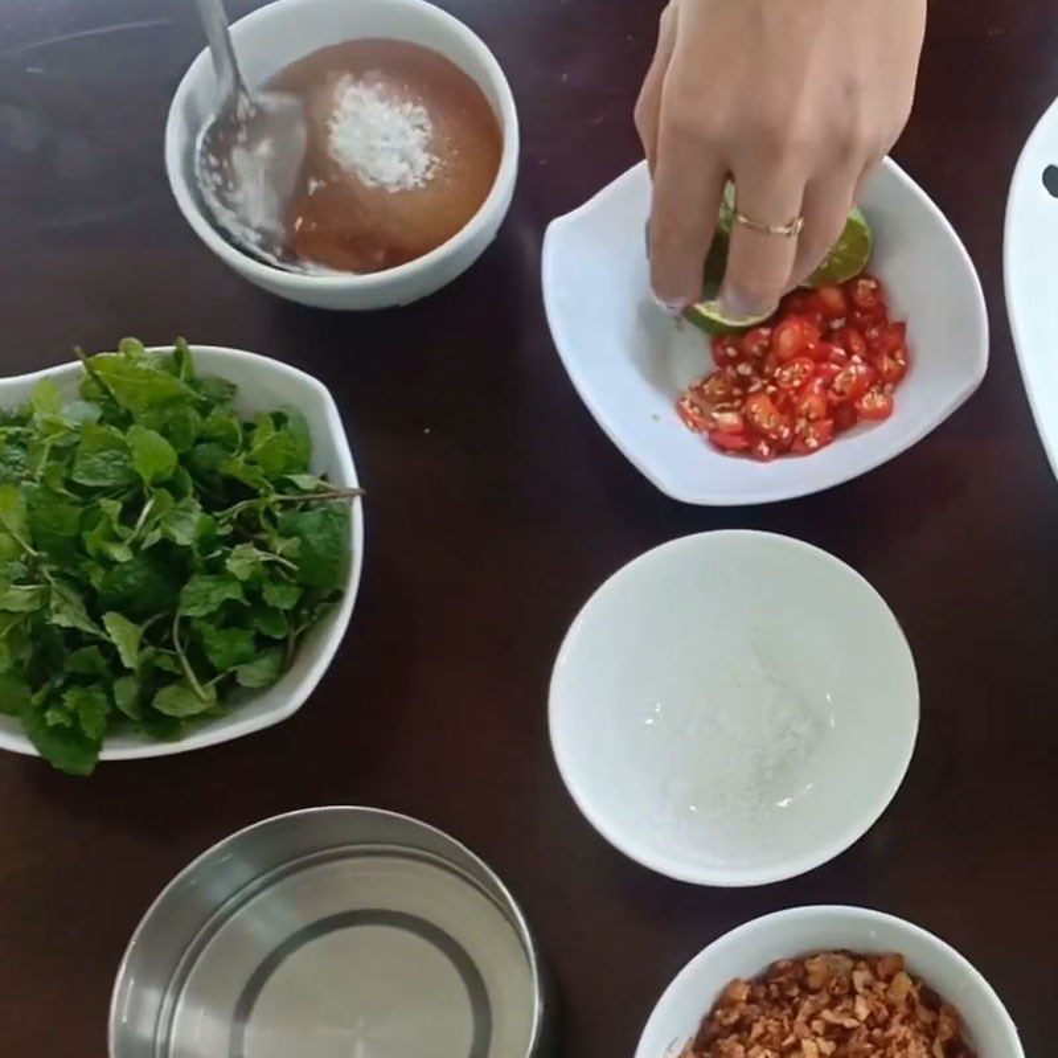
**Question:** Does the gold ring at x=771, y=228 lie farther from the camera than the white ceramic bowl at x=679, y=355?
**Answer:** No.

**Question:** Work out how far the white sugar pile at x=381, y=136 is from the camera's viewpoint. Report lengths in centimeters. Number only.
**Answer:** 69.7

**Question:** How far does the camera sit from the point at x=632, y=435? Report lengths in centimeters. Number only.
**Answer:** 67.4

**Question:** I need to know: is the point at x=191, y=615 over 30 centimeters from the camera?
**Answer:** Yes.

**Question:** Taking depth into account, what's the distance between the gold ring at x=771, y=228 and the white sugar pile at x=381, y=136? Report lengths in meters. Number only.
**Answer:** 0.155

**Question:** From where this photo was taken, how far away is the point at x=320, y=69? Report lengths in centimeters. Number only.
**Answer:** 71.5

